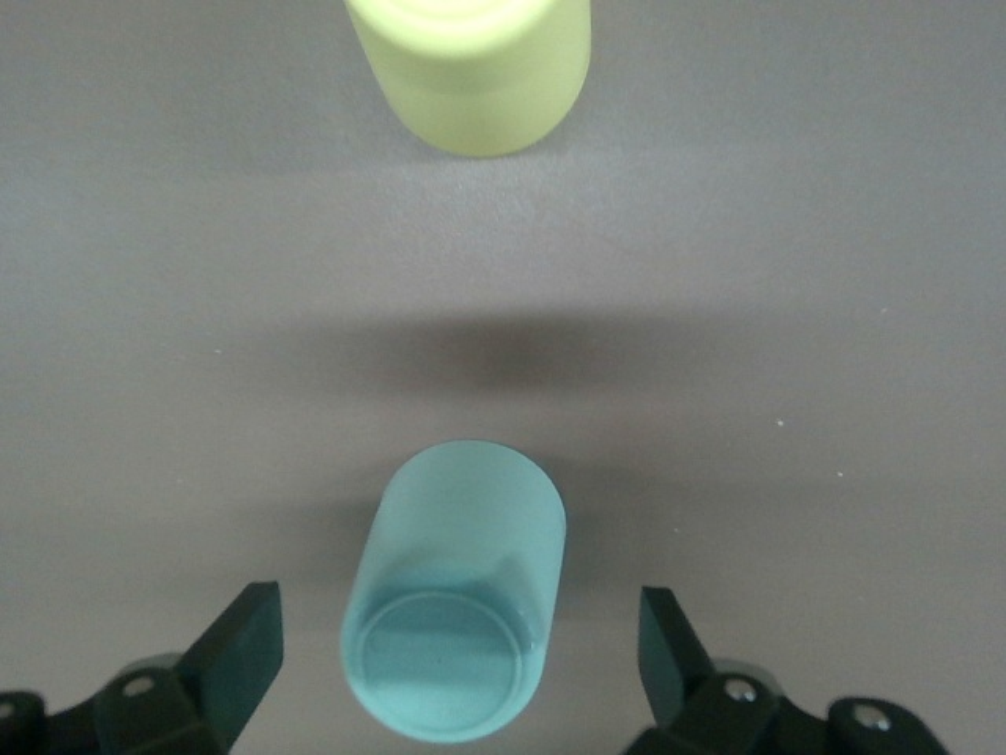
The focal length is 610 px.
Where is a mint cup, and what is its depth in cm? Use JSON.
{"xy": [456, 614], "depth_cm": 15.9}
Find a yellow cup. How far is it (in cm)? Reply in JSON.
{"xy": [472, 71], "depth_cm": 14.5}
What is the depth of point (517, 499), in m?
0.205
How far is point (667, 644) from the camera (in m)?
0.121
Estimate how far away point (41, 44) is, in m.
0.213
